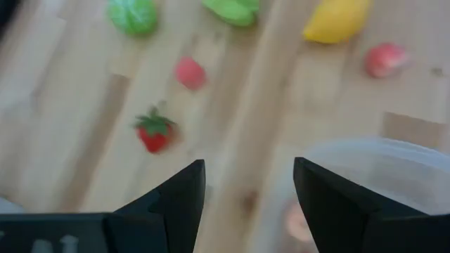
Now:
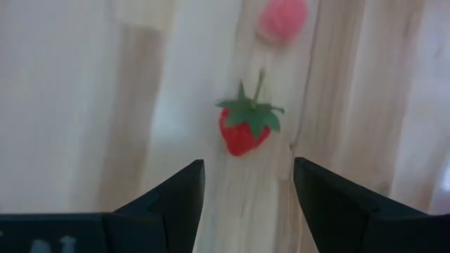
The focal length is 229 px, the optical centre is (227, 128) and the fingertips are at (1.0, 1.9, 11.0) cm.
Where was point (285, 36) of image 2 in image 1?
[186, 83]
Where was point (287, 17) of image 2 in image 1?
[183, 71]
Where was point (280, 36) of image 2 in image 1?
[184, 82]
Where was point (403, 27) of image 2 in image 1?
[282, 80]
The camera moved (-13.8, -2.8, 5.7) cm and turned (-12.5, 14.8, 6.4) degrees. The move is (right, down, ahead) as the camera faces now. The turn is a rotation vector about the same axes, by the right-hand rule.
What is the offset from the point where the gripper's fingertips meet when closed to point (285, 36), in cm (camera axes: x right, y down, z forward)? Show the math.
Same point in image 1: (186, 83)
Lens distortion: small
With the camera's turn undone = (186, 83) rotated by (12.5, -14.8, -6.4) degrees = (106, 30)
Disparity in x = 106 − 285 = -179 px
Pixels from centre = 106 − 227 = -121 px
Depth = (focal length × move right − pixels from centre × move ahead) ÷ disparity = (229 × (-13.8) − (-121) × 5.7) ÷ (-179) = (-3160.2 − (-689.7)) ÷ (-179) = -2470.5 ÷ (-179) = 13.8 cm
Right of the camera = (x − centre x) × depth ÷ focal length = (285 − 227) × 13.8 ÷ 229 = 3.5 cm
Down from the camera = (y − centre y) × depth ÷ focal length = (36 − 128) × 13.8 ÷ 229 = -5.5 cm
Offset = (right, down, depth) − fingertips = (3.5, -5.5, 13.8) − (1.0, 1.9, 11.0) = (2.5, -7.4, 2.8) cm
Is that point where the fingertips would close? no
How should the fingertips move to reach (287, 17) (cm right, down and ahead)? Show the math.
Same point in image 1: (183, 71)
Lens distortion: small
With the camera's turn undone = (183, 71) rotated by (12.5, -14.8, -6.4) degrees = (99, 15)
Disparity in x = 99 − 287 = -188 px
Pixels from centre = 99 − 227 = -128 px
Depth = (focal length × move right − pixels from centre × move ahead) ÷ disparity = (229 × (-13.8) − (-128) × 5.7) ÷ (-188) = (-3160.2 − (-729.6)) ÷ (-188) = -2430.6 ÷ (-188) = 12.9 cm
Right of the camera = (x − centre x) × depth ÷ focal length = (287 − 227) × 12.9 ÷ 229 = 3.4 cm
Down from the camera = (y − centre y) × depth ÷ focal length = (17 − 128) × 12.9 ÷ 229 = -6.3 cm
Offset = (right, down, depth) − fingertips = (3.4, -6.3, 12.9) − (1.0, 1.9, 11.0) = (2.4, -8.2, 1.9) cm
Is that point where the fingertips would close? no
